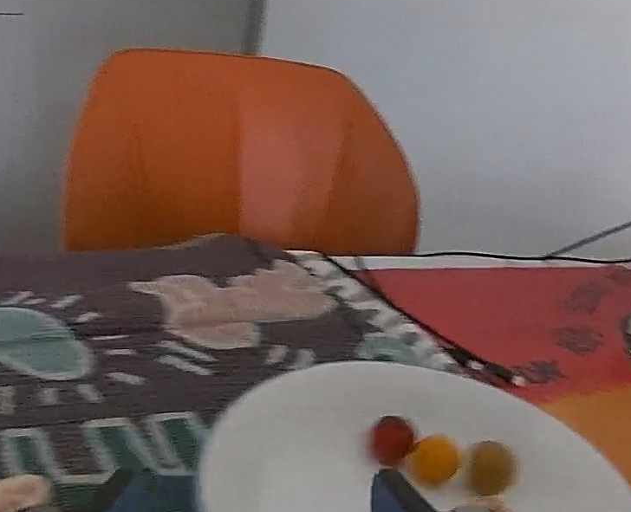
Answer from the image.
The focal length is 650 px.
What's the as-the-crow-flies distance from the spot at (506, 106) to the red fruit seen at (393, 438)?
85.0 centimeters
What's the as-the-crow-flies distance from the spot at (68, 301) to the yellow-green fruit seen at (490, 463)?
27.8 centimeters
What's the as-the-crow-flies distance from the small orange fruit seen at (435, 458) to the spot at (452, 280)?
33.5 centimeters
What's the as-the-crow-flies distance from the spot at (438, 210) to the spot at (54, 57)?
101.4 centimeters
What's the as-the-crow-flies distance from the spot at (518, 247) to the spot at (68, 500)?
90.2 centimeters
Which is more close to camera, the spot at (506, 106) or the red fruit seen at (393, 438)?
the red fruit seen at (393, 438)
